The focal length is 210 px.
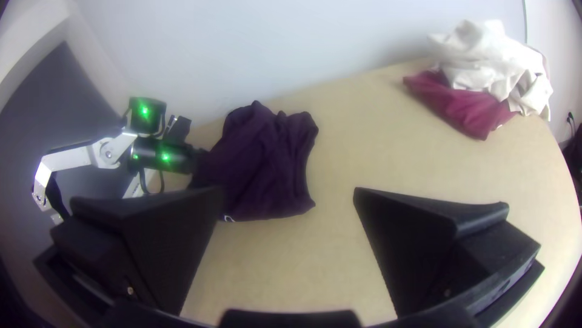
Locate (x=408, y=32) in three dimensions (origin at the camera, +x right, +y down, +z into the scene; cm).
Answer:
(34.2, -31.3, 48.1)

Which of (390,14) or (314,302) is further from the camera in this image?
(390,14)

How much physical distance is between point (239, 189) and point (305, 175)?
5.16 inches

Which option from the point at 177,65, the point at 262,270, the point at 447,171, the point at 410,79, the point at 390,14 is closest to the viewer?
the point at 447,171

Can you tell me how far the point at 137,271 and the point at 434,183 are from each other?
30.1 cm

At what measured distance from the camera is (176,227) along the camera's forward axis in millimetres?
63

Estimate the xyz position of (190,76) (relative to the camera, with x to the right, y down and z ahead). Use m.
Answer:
(-0.435, -0.270, 0.796)

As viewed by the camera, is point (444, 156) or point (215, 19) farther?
point (215, 19)

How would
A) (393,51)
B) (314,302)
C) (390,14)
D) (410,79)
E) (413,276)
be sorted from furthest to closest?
(393,51)
(390,14)
(410,79)
(314,302)
(413,276)

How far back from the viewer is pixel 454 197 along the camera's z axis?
0.196 meters

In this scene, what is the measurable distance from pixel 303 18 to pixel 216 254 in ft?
2.068

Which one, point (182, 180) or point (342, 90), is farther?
point (182, 180)

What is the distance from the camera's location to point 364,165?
0.311 metres

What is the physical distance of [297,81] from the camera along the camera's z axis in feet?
2.326

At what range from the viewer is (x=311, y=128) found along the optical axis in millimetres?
405

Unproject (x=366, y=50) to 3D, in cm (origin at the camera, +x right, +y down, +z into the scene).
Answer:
(22.8, -27.0, 56.6)

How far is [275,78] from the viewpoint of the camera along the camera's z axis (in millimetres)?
719

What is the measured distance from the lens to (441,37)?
11.34 inches

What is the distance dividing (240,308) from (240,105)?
0.758m

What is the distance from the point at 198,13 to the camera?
1.868 feet

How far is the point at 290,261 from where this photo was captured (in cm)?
25.5

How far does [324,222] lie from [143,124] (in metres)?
0.333

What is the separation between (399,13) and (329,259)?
23.93 inches
